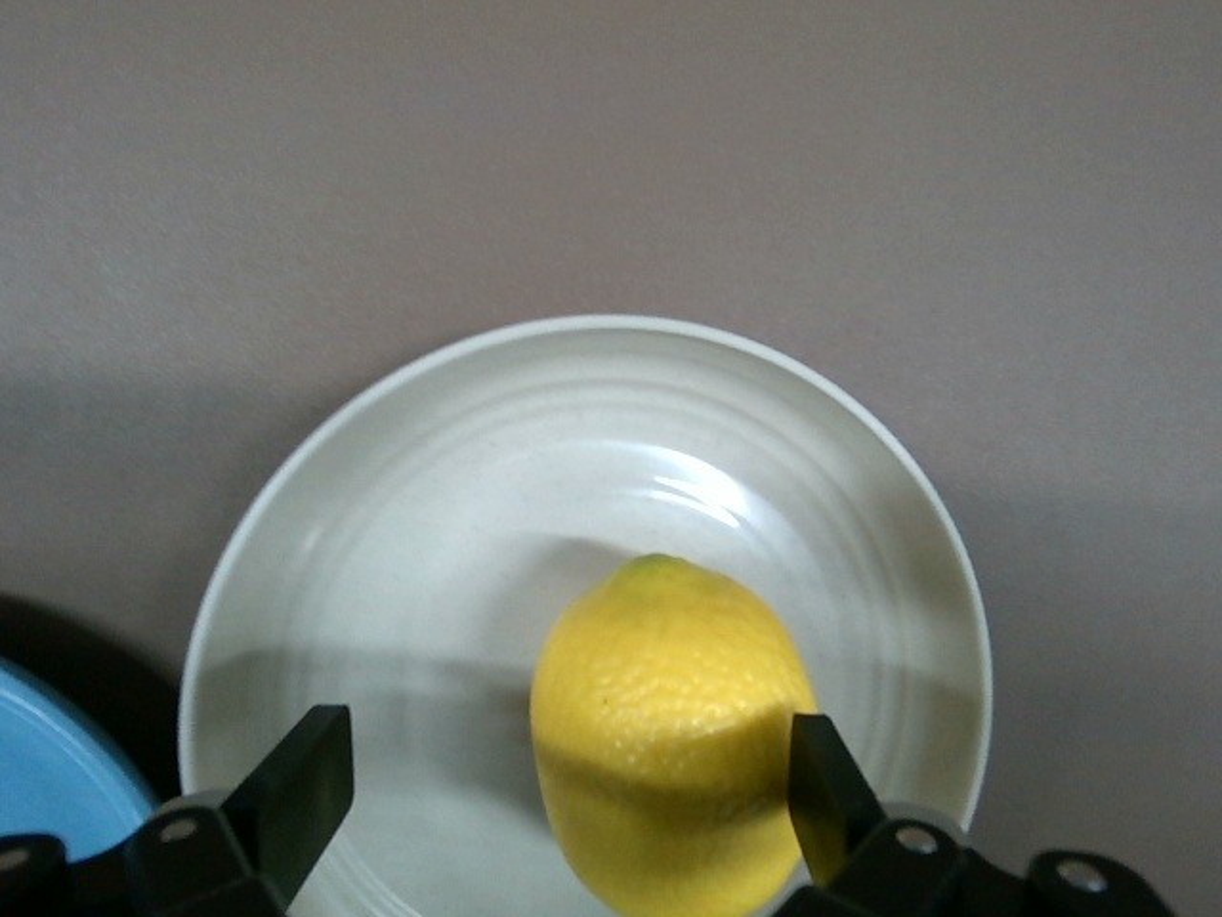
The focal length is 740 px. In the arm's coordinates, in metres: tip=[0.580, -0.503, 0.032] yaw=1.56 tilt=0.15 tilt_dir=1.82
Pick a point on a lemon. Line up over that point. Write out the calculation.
Lemon: at (669, 688)
Going straight down, the gripper lands at: (570, 746)
Offset right in the picture ≈ 0.018 m
Offset up in the picture ≈ 0.020 m
Picture right, in the arm's axes = (cos(yaw), sin(yaw)) = (cos(1.56), sin(1.56)) = (0.011, 1.000)
Picture up, in the arm's axes = (-sin(yaw), cos(yaw)) = (-1.000, 0.011)
Move = offset right × picture right + offset up × picture up = 0.018 × (0.011, 1.000) + 0.020 × (-1.000, 0.011) = (-0.020, 0.018) m
New position = tip + move = (0.580, -0.503) + (-0.020, 0.018) = (0.560, -0.485) m
Distance to move = √((-0.020)² + 0.018²) = 0.027 m
Lined up before moving (within 0.02 m)? 0.027 ≥ 0.02, so no
